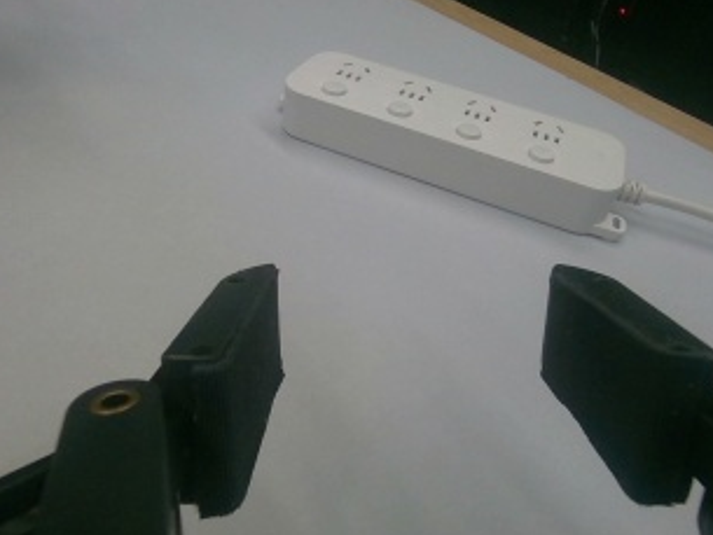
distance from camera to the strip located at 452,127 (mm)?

288 millimeters

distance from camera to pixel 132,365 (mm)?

191 millimeters

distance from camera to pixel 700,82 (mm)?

1705 millimeters

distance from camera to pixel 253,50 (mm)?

398 millimeters

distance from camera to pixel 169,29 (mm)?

405 millimeters

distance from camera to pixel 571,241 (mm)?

280 millimeters

